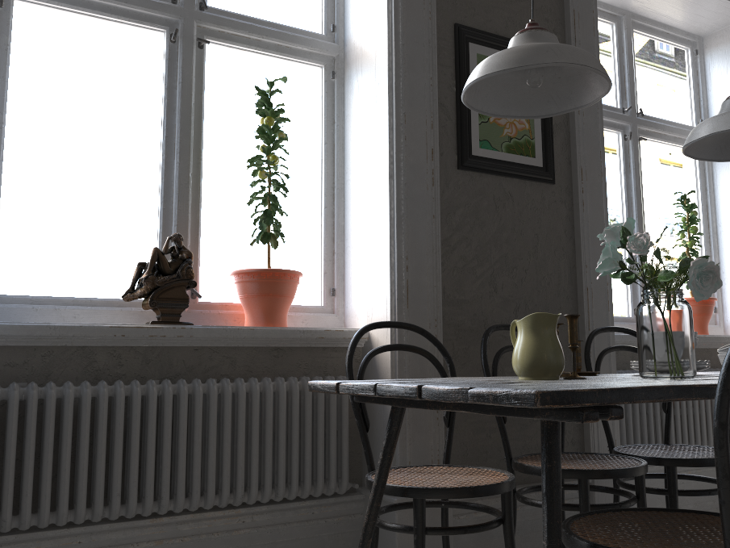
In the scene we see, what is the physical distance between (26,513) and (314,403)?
963 mm

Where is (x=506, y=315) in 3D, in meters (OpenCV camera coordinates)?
(0.58, 0.17, 2.89)

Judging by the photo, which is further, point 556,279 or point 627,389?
point 556,279

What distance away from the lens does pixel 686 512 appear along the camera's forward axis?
155 centimetres

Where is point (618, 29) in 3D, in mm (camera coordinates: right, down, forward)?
(1451, -1400, 4027)

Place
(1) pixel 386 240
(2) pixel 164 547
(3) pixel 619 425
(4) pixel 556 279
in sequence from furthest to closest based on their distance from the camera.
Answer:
(3) pixel 619 425 → (4) pixel 556 279 → (1) pixel 386 240 → (2) pixel 164 547

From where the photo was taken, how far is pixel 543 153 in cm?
307

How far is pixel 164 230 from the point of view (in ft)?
8.70

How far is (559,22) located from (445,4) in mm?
645

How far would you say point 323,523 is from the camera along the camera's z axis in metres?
2.61

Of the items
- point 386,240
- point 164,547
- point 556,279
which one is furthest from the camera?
point 556,279

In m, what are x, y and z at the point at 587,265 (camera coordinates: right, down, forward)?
(0.98, -0.04, 3.10)

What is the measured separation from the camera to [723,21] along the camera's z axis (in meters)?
4.16

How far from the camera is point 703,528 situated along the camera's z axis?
1.42 m

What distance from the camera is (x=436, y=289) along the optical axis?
270 cm

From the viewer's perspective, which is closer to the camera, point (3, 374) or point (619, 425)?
point (3, 374)

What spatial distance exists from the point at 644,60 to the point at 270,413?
8985mm

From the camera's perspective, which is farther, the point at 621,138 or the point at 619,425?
the point at 621,138

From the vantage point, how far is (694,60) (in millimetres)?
4351

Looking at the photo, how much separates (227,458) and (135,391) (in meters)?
0.37

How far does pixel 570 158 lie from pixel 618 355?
1.02 meters

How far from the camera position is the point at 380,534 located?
2563mm

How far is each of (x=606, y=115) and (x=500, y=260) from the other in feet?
4.81
